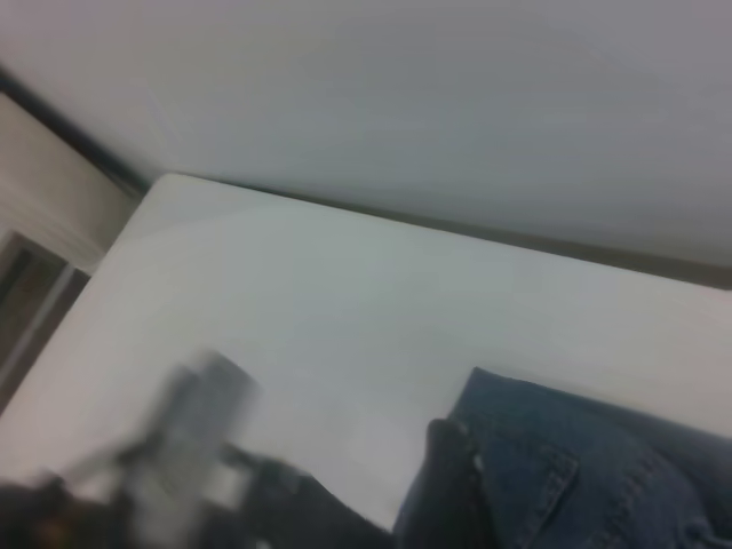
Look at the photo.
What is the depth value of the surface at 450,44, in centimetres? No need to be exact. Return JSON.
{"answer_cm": 40}
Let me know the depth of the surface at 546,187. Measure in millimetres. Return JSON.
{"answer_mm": 507}
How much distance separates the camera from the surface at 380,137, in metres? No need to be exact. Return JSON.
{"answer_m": 0.56}
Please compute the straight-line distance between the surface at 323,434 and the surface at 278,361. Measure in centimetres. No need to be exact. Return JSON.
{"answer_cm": 10}
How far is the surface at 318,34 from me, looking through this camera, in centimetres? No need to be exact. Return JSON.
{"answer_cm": 46}
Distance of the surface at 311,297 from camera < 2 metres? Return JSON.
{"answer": true}
